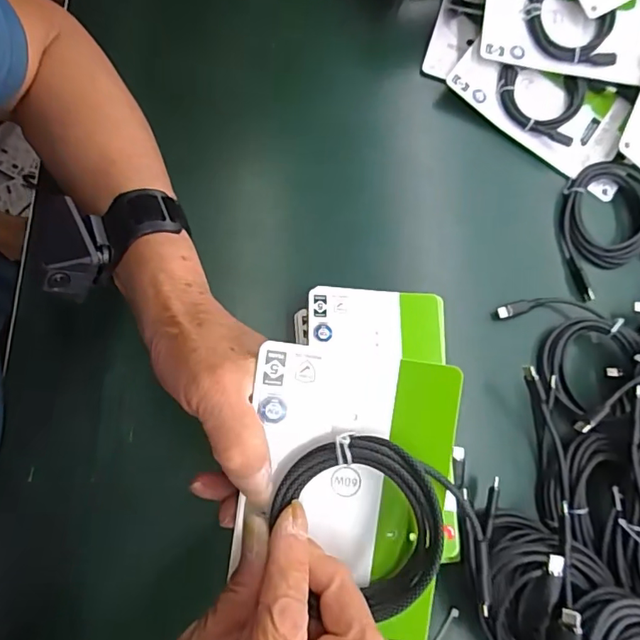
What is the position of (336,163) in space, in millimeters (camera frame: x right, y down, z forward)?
(13, -146, 463)

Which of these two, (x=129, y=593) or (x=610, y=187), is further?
(x=610, y=187)

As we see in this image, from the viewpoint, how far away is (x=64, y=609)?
31.5 cm

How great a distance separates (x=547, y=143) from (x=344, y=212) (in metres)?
0.188

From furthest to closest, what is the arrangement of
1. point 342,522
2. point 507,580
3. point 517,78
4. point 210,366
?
point 517,78
point 507,580
point 342,522
point 210,366

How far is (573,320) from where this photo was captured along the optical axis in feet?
1.369

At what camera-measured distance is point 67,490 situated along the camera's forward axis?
0.337 m

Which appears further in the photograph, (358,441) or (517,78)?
(517,78)

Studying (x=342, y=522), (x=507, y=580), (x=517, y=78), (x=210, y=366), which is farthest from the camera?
(x=517, y=78)

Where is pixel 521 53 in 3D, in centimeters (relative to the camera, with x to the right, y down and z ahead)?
(17.5, -23.6, 45.0)

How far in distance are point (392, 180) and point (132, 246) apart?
0.259 meters

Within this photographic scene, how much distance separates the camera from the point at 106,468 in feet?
1.136

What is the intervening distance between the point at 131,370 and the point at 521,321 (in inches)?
12.17

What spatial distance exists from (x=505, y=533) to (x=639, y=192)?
12.34 inches

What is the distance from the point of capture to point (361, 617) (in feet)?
0.695

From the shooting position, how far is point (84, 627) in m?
0.314

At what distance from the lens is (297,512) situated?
0.232 meters

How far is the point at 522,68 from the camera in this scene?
0.457 meters

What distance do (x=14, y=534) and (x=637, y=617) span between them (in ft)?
1.254

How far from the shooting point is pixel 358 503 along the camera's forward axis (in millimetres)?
253

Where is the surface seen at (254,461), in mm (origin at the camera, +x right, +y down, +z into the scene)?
(-30, 62, 222)

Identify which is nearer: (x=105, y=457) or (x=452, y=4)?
(x=105, y=457)

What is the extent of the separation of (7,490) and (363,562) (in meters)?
0.240
